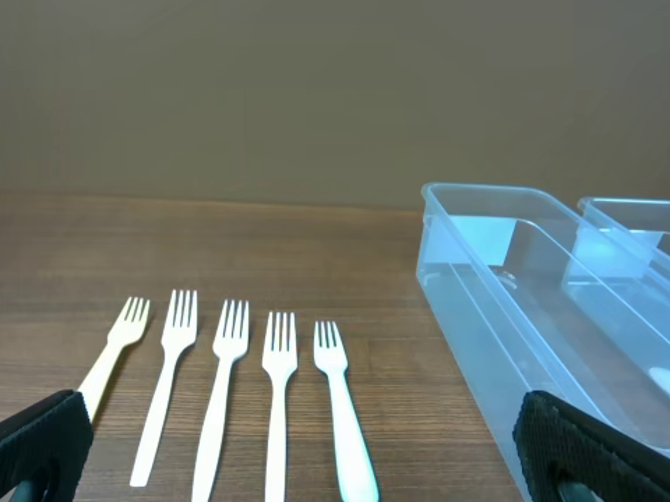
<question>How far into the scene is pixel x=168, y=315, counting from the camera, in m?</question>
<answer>Pixel x=168, y=315 sits about 0.39 meters away.</answer>
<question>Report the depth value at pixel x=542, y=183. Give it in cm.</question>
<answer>It's about 66 centimeters away.</answer>
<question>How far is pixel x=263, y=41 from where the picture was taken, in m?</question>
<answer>Depth: 0.53 meters.</answer>
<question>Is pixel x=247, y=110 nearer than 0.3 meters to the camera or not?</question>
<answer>Nope</answer>
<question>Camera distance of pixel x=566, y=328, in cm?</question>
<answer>It's roughly 44 centimeters from the lens.</answer>
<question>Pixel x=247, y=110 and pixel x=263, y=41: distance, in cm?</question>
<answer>Approximately 8 centimeters.</answer>
